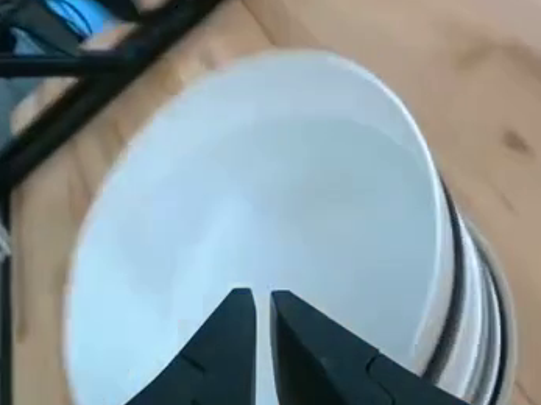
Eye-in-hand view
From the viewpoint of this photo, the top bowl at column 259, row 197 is 22.6 centimeters away.
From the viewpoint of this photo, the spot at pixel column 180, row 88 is 53.7 centimeters away.
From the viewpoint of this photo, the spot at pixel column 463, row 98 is 35.2 centimeters away.
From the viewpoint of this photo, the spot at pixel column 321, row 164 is 20.9 centimeters away.
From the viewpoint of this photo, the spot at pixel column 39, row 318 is 46.8 centimeters away.
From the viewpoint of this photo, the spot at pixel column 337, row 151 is 20.2 centimeters away.
